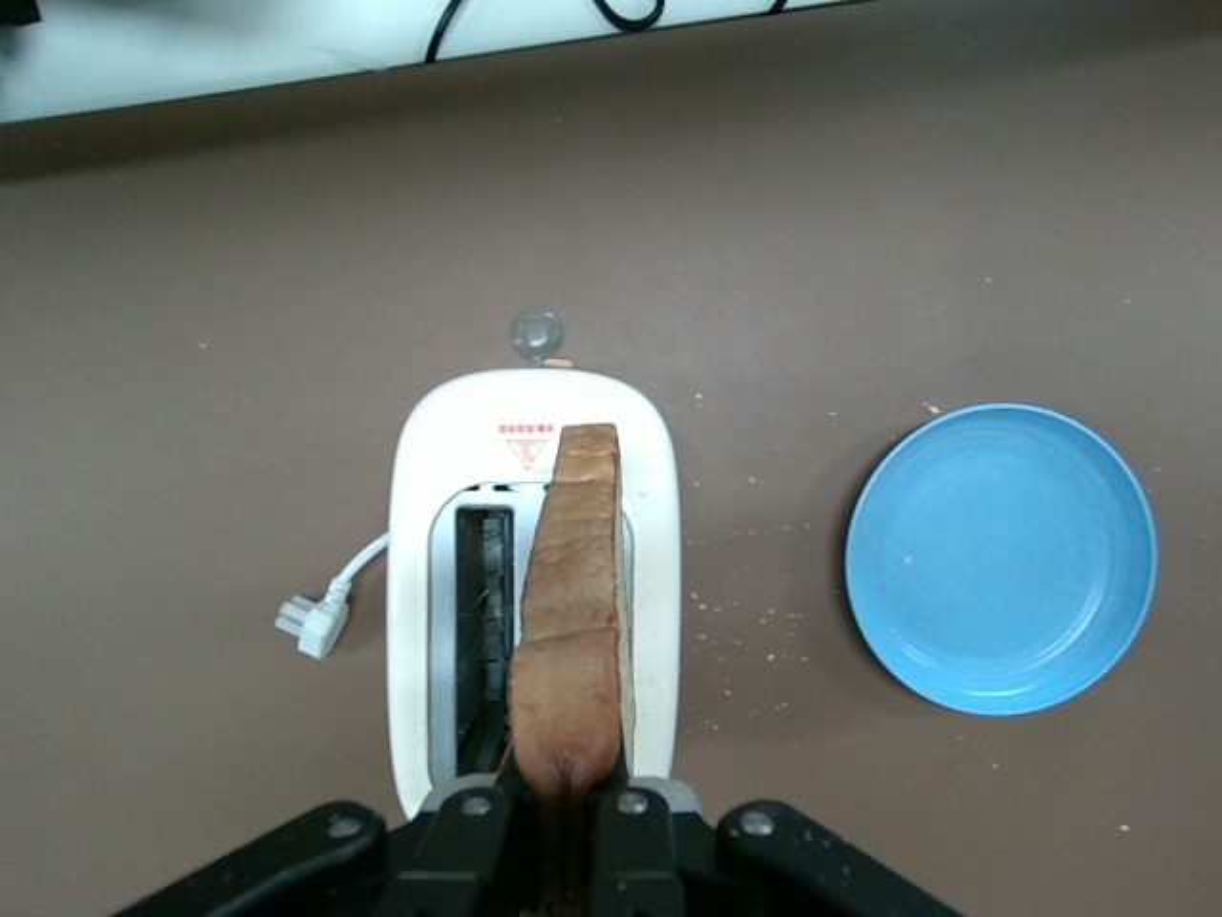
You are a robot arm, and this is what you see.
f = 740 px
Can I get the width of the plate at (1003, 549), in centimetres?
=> 19.6 centimetres
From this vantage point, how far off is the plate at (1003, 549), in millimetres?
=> It's about 482 millimetres away.
